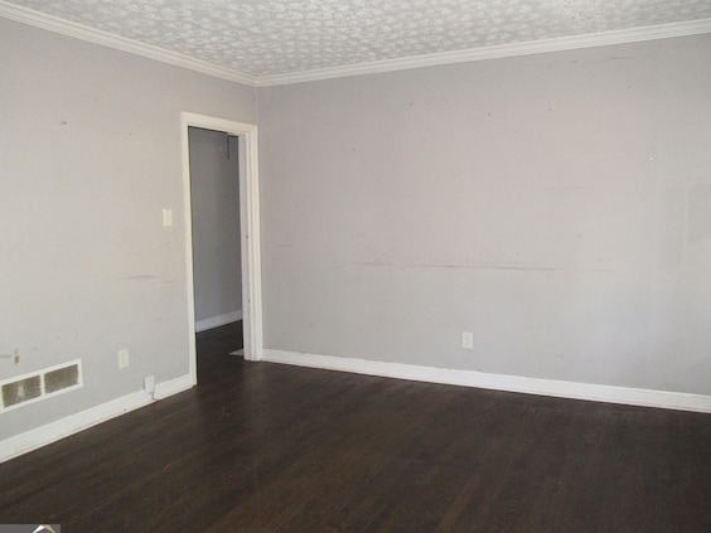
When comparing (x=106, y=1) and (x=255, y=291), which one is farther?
(x=255, y=291)

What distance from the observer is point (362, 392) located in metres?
4.11

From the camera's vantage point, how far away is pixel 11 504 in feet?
8.67

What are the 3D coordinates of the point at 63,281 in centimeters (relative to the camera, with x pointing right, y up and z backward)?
(-173, -9, -334)

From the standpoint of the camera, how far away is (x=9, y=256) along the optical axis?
10.0 ft

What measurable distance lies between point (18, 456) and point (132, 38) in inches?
102

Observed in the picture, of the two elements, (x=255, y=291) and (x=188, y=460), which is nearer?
(x=188, y=460)

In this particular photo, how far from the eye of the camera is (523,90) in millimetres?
3836

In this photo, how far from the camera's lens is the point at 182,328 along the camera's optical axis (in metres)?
4.21

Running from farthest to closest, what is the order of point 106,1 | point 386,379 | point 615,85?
point 386,379 > point 615,85 > point 106,1

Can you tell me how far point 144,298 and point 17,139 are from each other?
4.23 feet

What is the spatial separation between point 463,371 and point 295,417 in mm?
1347

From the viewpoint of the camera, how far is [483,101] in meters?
3.97

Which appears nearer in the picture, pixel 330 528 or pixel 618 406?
pixel 330 528

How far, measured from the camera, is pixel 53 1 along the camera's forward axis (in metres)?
2.91

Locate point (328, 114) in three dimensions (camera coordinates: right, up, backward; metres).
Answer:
(-0.22, 1.26, -4.54)

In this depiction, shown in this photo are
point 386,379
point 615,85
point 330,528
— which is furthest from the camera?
point 386,379

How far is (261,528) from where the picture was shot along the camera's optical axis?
7.91 ft

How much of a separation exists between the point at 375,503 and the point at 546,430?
1.31 meters

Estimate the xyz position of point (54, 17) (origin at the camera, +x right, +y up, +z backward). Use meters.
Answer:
(-1.69, 1.41, -3.15)

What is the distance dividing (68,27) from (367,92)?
209 centimetres

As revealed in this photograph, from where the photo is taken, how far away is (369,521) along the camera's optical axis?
2443mm

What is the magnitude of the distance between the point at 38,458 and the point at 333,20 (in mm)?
2973
